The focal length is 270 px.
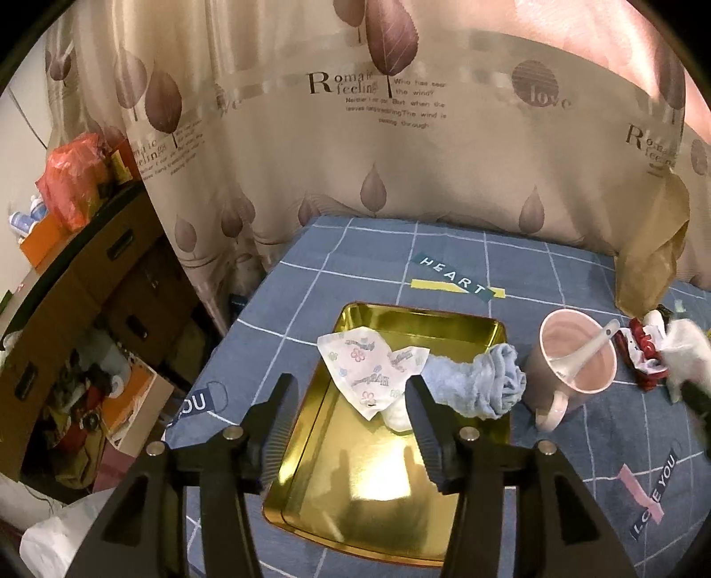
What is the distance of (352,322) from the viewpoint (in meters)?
0.31

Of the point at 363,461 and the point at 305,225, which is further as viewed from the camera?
the point at 305,225

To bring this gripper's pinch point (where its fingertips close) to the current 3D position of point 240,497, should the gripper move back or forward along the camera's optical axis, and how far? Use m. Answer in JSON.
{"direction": "back", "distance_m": 0.078}

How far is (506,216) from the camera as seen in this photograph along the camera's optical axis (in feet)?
1.30

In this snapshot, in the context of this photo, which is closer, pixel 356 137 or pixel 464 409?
pixel 464 409

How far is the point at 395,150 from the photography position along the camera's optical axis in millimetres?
381

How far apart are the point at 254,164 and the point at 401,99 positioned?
283 mm

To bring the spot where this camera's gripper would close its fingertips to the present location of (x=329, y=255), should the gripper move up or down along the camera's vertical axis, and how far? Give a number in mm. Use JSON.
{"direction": "up", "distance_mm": 117}

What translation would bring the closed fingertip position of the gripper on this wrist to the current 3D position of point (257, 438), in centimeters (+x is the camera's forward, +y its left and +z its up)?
(-5.7, 2.9, -0.6)

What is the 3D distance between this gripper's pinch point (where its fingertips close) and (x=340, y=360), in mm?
122

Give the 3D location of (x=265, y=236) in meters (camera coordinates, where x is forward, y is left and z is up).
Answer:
(0.549, 0.182, 0.149)

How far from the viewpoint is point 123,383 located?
61.8 cm

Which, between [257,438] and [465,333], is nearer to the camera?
[257,438]

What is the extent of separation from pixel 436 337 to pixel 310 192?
1.235 ft

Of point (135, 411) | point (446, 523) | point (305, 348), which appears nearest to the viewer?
point (446, 523)

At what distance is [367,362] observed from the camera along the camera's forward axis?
243 millimetres

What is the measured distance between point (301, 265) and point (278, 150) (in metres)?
0.23

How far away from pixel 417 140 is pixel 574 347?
35.4 centimetres

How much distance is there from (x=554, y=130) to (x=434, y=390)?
1.365ft

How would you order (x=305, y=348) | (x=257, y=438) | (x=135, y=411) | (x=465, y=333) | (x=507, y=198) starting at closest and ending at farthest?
(x=257, y=438) < (x=465, y=333) < (x=305, y=348) < (x=507, y=198) < (x=135, y=411)

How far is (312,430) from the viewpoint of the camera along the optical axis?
0.24 meters

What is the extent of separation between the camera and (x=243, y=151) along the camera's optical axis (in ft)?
1.32

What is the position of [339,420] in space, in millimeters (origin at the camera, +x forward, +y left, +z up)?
(252, 11, -112)

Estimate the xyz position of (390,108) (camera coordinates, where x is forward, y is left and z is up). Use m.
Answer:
(0.323, -0.058, 0.293)

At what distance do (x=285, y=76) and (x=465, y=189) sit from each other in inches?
14.02

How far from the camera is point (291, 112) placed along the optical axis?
370 millimetres

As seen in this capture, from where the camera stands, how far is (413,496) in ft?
0.63
